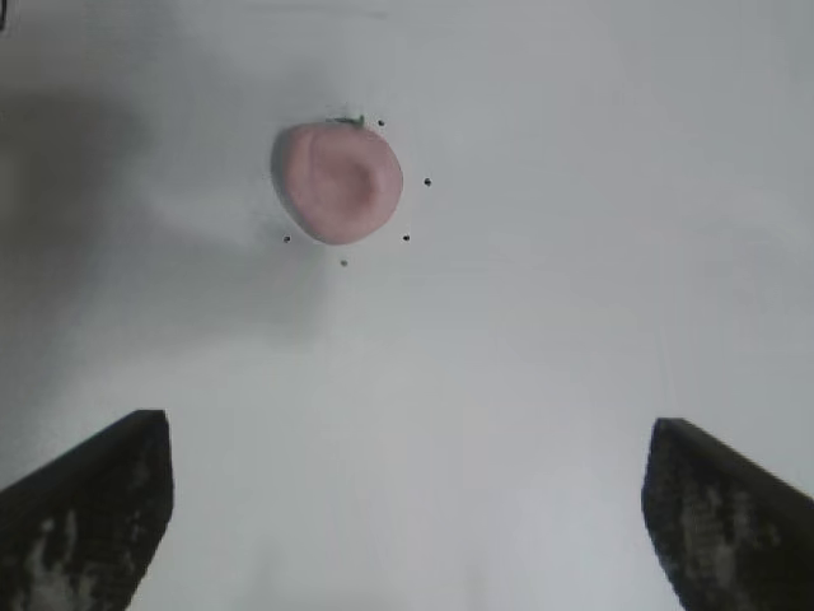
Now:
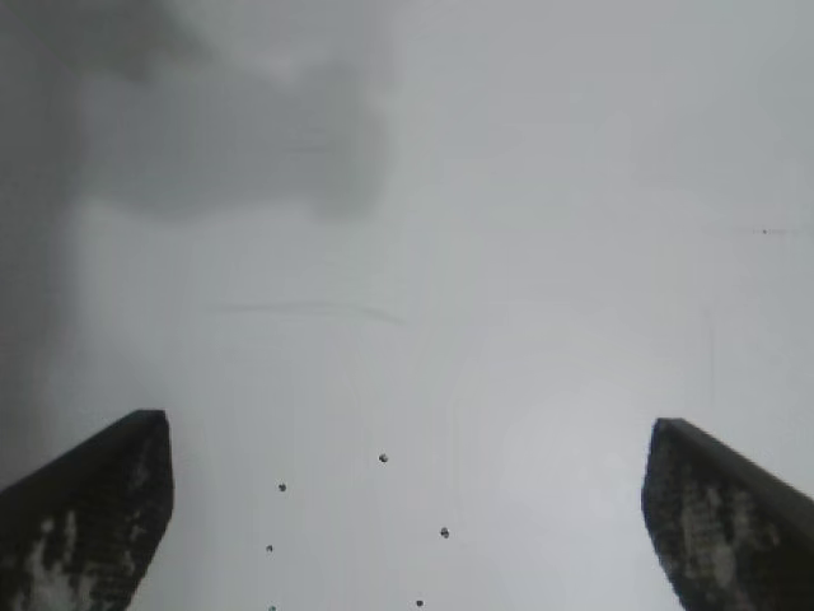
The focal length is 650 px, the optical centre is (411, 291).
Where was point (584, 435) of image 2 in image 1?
[550, 202]
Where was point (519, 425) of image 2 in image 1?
[490, 192]
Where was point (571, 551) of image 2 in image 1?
[539, 311]
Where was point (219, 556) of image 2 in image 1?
[199, 312]
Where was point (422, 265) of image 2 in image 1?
[401, 40]
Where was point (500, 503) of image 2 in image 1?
[472, 264]
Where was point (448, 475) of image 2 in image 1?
[423, 237]
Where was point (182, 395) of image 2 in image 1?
[169, 153]
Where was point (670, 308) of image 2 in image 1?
[627, 87]
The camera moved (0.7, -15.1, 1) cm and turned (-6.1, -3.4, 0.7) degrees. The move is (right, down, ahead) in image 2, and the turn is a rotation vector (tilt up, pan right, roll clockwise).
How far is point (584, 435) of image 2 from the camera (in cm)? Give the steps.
Match in image 1: (550, 202)
Lens distortion: small
Without the rotation = (550, 202) rotated by (6.1, 3.4, -0.7) degrees = (593, 126)
Shift in y = 126 - 435 = -309 px
Pixels from centre = 126 - 291 = -165 px
Depth = (focal length · move down - pixels from centre · move ahead) / shift = (650 · (-15.1) - (-165) · 1) / (-309) = (-9815 - (-165)) / (-309) = -9650 / (-309) = 31.2 cm
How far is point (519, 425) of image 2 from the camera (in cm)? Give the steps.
Match in image 1: (490, 192)
Lens distortion: small
Without the rotation = (490, 192) rotated by (6.1, 3.4, -0.7) degrees = (530, 117)
Shift in y = 117 - 425 = -308 px
Pixels from centre = 117 - 291 = -174 px
Depth = (focal length · move down - pixels from centre · move ahead) / shift = (650 · (-15.1) - (-174) · 1) / (-308) = (-9815 - (-174)) / (-308) = -9641 / (-308) = 31.3 cm
